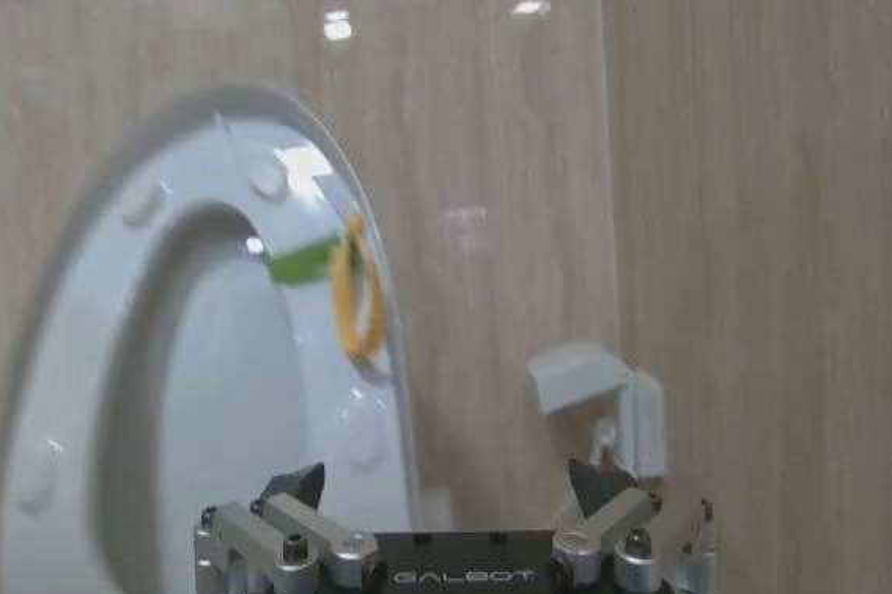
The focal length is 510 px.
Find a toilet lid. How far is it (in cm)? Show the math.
Position in the image: (184, 377)
Edge pixels: (16, 389), (406, 389)
Apparent span = 406 - 16 = 390 px
Real span ≈ 35.3 cm
Depth = focal length * real span / apparent span = 510 * 35.3 / 390 = 46.2 cm
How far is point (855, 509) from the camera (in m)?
0.327
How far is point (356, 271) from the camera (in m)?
0.434
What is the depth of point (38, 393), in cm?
45.3
